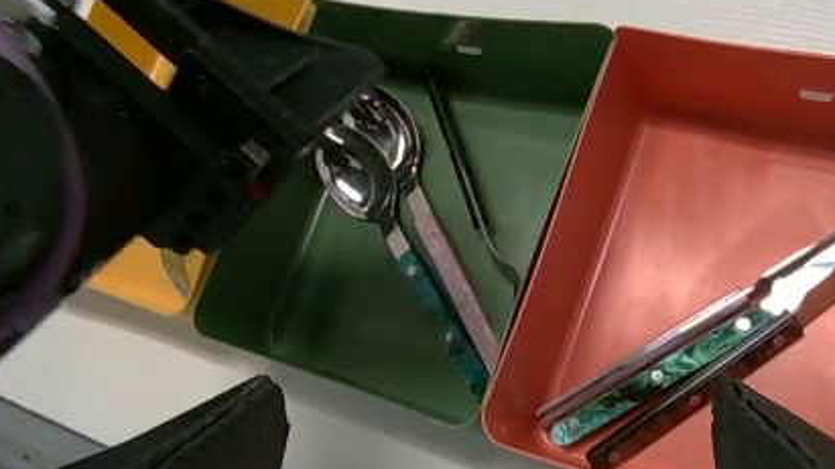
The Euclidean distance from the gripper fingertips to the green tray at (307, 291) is 0.35 m.
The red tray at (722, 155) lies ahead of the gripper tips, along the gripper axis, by 0.23 m.
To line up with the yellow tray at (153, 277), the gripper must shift left.
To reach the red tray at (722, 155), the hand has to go right.
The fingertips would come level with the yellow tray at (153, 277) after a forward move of 0.26 m.
